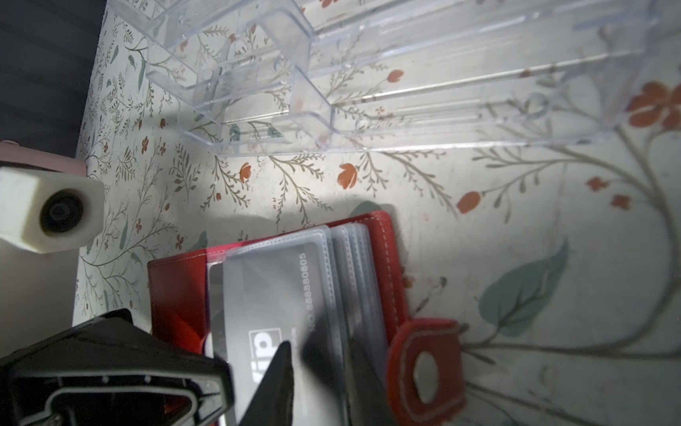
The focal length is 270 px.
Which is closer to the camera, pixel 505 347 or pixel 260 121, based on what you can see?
pixel 505 347

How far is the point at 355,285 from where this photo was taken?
0.303 ft

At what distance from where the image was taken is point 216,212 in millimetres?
180

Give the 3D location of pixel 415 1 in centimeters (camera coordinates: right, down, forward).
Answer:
(3.2, -8.6, 11.7)

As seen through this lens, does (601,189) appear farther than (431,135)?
No

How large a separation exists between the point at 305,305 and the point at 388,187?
56mm

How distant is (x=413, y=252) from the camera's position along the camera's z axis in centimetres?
10.7

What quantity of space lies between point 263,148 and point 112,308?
0.250 meters

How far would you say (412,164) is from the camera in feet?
0.362

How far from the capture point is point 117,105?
324 millimetres

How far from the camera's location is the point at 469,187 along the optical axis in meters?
0.099

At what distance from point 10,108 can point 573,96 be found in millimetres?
671

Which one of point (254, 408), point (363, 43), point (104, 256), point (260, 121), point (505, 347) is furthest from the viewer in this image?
point (104, 256)

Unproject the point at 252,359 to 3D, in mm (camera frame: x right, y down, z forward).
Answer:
(-34, 52, 101)

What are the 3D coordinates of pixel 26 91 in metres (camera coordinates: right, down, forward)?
(-0.507, -0.182, 0.392)

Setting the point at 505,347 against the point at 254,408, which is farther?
the point at 505,347

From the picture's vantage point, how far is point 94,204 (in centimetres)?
11.5

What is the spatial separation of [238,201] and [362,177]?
89mm

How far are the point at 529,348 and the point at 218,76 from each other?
23.2 centimetres

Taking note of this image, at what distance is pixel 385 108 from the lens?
4.69 inches

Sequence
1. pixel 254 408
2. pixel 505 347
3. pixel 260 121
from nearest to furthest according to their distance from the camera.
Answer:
1. pixel 254 408
2. pixel 505 347
3. pixel 260 121

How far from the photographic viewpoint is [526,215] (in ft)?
0.293

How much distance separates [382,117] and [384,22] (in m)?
0.043
